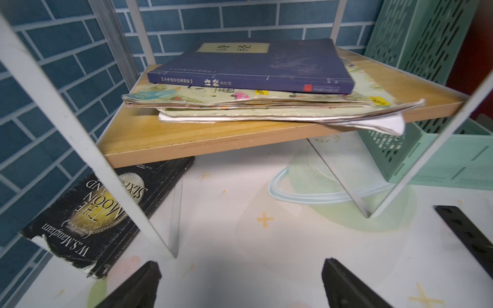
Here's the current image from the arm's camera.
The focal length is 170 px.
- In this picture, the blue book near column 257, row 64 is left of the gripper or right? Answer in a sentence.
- I'm going with right.
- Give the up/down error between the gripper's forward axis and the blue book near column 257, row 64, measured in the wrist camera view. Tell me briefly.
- Target offset 9.4 cm up.
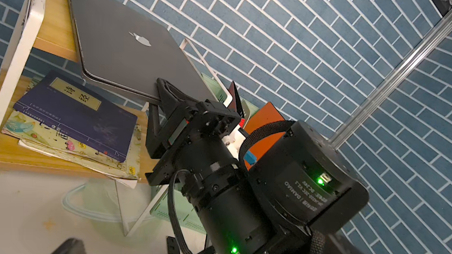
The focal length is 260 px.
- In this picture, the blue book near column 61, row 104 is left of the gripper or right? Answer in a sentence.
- I'm going with left.
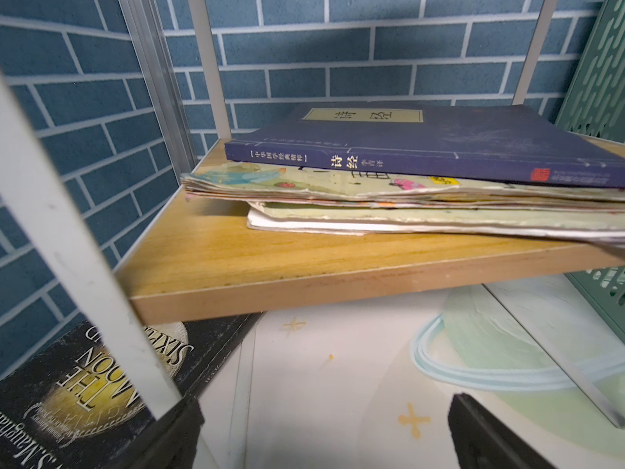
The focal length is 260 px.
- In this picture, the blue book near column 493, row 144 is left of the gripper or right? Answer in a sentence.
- I'm going with right.
